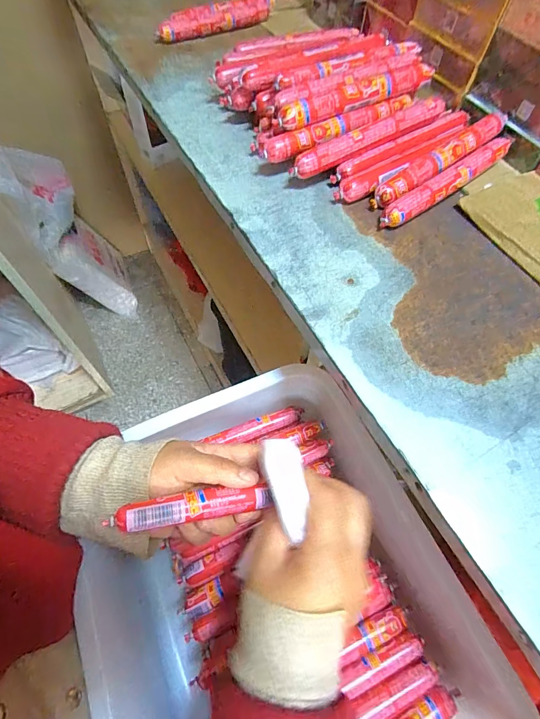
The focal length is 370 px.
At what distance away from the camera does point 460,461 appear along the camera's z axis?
21.2cm

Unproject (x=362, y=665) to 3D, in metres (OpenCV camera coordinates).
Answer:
(0.072, 0.239, 0.289)

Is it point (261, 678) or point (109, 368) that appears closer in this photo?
point (261, 678)

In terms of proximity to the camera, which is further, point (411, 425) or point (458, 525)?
point (411, 425)

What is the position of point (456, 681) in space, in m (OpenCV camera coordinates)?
(0.145, 0.251, 0.287)

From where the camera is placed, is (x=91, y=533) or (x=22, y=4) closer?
(x=91, y=533)

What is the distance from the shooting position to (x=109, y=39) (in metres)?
0.47

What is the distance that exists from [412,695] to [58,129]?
1.41 meters

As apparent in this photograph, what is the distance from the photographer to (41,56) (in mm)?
874

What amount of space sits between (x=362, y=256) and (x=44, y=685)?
1.167 feet

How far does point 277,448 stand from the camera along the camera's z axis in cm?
24.0

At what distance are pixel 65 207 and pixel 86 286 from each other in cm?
21.6

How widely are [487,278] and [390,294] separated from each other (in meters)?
0.08

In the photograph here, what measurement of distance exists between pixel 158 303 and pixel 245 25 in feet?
2.92

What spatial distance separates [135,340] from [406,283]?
42.04 inches

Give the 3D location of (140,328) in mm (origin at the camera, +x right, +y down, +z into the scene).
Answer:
(-429, -104, 1220)

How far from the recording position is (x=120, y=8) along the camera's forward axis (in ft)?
1.68

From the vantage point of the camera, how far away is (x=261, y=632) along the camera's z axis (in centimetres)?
20.2

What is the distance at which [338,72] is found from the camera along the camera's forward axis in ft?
1.10

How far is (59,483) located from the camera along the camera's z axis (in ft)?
0.81

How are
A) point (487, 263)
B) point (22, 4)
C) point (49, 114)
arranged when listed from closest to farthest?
point (487, 263) < point (22, 4) < point (49, 114)

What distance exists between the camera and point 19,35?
2.711 feet

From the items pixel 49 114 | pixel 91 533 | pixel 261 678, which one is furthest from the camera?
pixel 49 114
